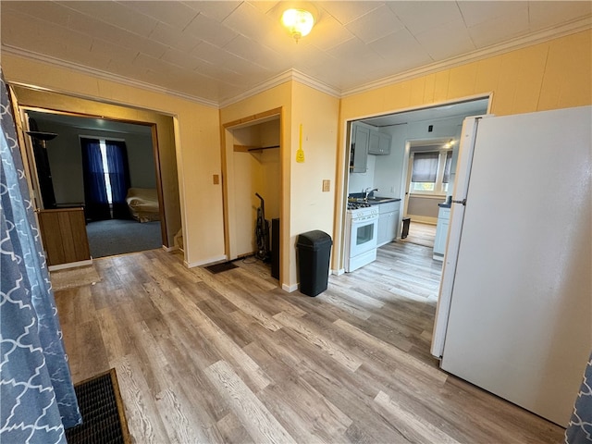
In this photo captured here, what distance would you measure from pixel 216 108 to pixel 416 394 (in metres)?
4.08

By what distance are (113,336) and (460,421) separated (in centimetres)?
270

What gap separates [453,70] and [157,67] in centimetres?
295

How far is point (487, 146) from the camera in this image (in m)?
1.38

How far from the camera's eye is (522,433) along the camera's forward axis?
131 cm

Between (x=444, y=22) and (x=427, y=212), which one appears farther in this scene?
(x=427, y=212)

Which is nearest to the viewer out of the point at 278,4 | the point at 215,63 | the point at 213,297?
the point at 278,4

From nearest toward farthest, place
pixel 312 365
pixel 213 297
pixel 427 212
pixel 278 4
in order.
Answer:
pixel 278 4 → pixel 312 365 → pixel 213 297 → pixel 427 212

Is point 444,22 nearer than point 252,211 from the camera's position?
Yes

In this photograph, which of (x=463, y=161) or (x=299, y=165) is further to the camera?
(x=299, y=165)

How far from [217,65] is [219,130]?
1370 millimetres

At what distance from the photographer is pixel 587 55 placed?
1544 millimetres

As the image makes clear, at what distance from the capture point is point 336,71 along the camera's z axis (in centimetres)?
240

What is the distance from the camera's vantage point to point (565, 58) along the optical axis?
1623 mm

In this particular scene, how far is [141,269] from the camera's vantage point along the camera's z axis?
3.41 meters

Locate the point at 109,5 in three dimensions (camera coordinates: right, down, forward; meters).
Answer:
(-1.24, -1.44, 1.51)

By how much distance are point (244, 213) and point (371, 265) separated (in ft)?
7.67

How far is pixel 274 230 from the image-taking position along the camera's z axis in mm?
3199

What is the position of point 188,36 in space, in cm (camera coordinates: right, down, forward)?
(-87, -150, 183)

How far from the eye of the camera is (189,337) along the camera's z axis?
203 centimetres

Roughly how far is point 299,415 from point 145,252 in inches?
155

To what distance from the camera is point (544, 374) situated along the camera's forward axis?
1340 millimetres

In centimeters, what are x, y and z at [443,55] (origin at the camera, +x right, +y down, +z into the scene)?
(132, -149, 203)
